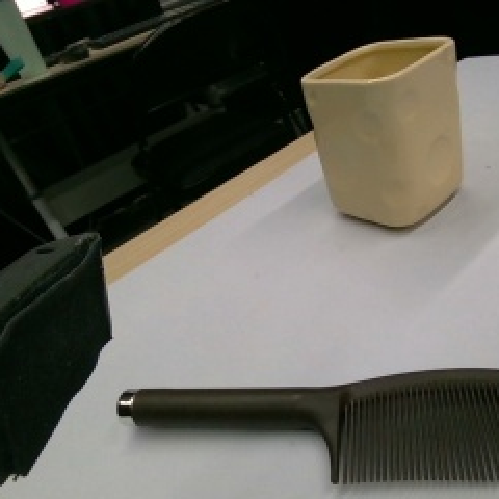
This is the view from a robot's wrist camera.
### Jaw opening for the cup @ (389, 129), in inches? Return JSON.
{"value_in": 3.9}

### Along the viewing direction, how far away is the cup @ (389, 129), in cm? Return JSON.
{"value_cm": 27.5}

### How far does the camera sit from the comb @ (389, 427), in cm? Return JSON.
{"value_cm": 19.5}

